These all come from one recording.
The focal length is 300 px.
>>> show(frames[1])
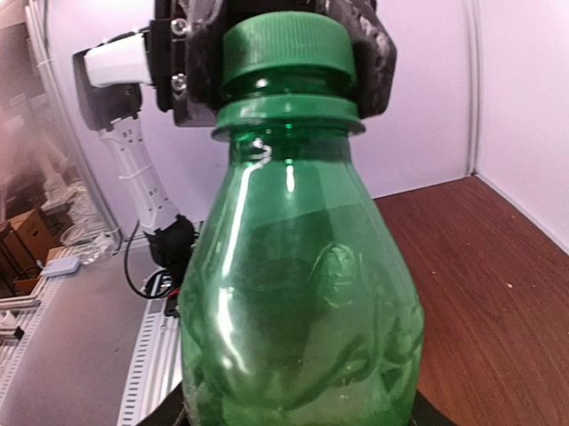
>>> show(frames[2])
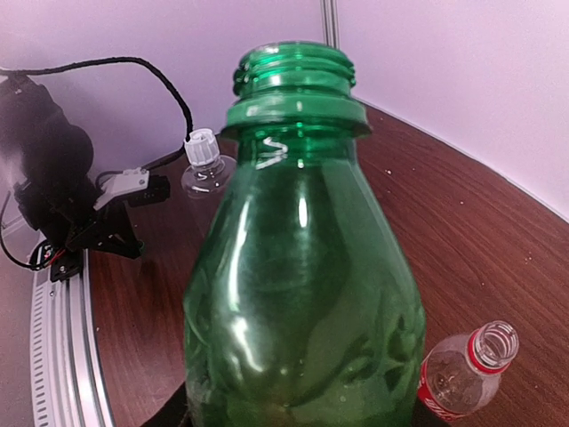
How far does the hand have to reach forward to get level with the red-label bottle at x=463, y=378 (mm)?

29 mm.

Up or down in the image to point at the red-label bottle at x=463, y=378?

Down.

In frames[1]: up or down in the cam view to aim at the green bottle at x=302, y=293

Up.

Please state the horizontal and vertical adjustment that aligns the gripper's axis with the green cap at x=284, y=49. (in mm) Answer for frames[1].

Left by 2 mm, up by 95 mm.

